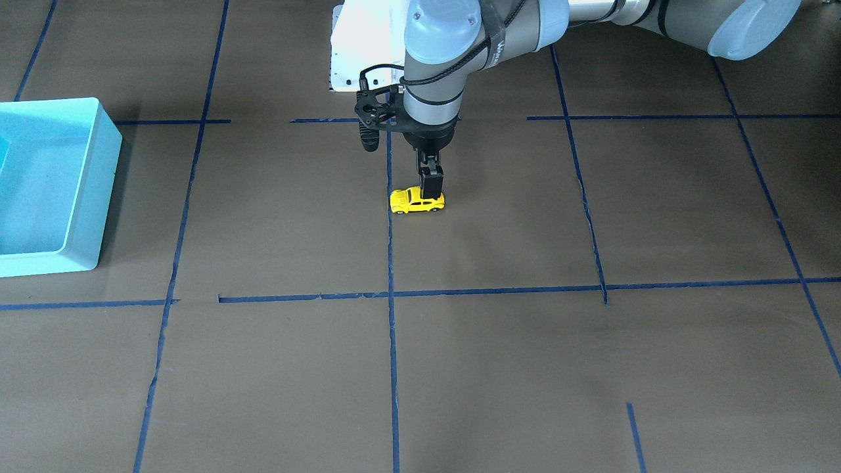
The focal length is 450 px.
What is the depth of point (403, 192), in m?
0.893
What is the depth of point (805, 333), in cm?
84.2
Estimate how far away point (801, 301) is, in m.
0.866
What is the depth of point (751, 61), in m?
1.121
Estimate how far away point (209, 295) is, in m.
0.818
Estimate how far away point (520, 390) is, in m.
0.775
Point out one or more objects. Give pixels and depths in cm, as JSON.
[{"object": "turquoise plastic storage bin", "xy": [59, 157], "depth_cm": 91.8}]
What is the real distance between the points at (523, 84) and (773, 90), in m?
0.606
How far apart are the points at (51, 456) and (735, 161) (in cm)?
138.4
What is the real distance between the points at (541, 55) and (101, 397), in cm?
113.0
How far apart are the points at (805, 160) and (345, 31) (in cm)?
106.8
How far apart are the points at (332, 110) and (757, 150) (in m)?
0.954
